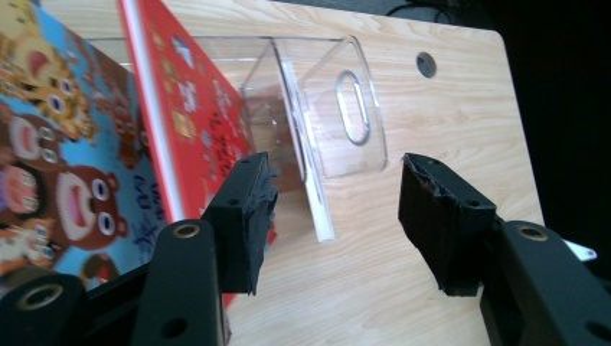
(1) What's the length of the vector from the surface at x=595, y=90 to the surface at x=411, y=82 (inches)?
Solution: 36.6 in
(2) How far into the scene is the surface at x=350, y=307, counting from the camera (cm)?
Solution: 42.9 cm
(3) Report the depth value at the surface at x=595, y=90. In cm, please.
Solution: 103.2 cm
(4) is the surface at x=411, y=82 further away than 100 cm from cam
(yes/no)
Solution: no
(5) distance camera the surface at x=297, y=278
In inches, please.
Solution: 15.8 in
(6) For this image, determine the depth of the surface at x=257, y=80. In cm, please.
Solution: 36.3 cm
